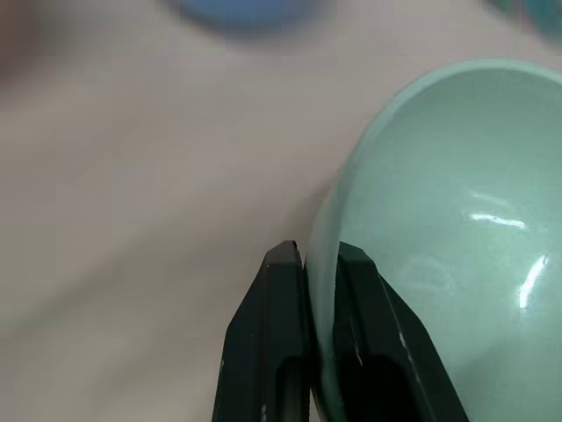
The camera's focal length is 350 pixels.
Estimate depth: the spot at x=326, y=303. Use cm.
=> ~6.6cm.
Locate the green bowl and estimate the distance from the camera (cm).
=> x=439, y=229, 12.7cm
